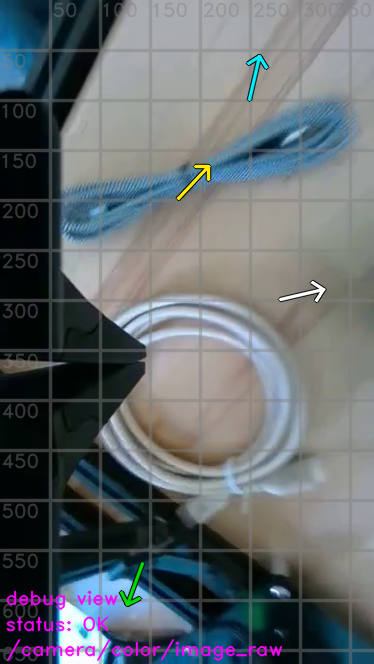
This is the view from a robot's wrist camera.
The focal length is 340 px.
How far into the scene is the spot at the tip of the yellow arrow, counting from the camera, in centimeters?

17.3

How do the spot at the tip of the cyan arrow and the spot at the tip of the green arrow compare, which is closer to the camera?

spot at the tip of the cyan arrow

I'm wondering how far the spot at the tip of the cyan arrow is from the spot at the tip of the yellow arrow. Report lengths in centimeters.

5.6

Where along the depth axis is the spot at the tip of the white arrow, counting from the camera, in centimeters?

19.0

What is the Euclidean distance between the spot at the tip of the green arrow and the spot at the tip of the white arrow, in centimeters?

31.2

